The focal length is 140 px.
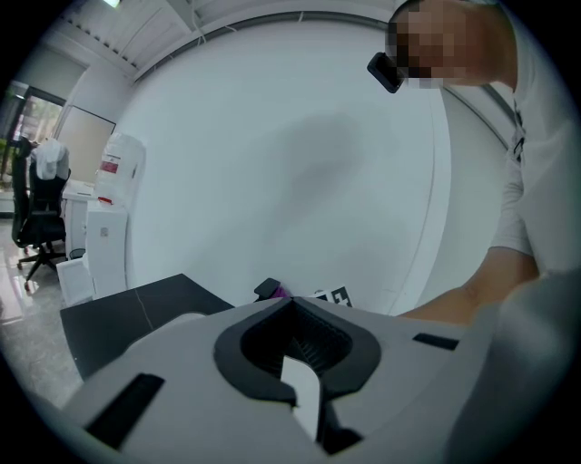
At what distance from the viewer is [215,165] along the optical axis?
471 mm

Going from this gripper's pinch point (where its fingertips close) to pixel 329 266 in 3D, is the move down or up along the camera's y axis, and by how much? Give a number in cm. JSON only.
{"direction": "down", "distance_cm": 5.6}

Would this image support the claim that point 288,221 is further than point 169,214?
No

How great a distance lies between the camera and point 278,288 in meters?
0.398

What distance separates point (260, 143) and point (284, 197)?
22.7 cm

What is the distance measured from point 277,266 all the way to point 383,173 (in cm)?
46.0

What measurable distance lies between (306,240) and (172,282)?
22.20 inches

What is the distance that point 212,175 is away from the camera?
1.553 feet

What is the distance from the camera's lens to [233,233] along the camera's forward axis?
45.9 centimetres

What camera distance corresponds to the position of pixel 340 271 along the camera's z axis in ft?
1.313

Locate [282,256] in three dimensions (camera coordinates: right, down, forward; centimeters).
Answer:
(-2.4, 8.1, 43.0)

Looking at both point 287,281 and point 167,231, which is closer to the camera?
point 287,281

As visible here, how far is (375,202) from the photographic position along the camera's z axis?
379mm

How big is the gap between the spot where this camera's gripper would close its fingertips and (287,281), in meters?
0.338

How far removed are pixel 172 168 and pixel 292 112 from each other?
0.615 metres

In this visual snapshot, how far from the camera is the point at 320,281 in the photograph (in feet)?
1.349

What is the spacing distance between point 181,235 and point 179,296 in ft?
0.856

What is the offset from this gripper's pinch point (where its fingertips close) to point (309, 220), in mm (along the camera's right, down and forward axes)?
(49, -86, 304)

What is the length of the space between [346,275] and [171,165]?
92.2 centimetres

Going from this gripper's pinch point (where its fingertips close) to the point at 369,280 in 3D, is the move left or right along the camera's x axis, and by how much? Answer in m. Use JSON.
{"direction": "right", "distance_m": 0.241}

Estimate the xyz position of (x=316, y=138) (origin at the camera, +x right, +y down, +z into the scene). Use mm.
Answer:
(88, -315, 405)

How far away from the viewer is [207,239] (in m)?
0.480

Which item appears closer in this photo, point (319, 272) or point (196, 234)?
point (319, 272)

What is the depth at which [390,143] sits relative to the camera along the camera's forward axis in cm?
36.2

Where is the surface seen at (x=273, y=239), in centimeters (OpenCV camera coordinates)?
(-5.3, 2.7, 43.4)
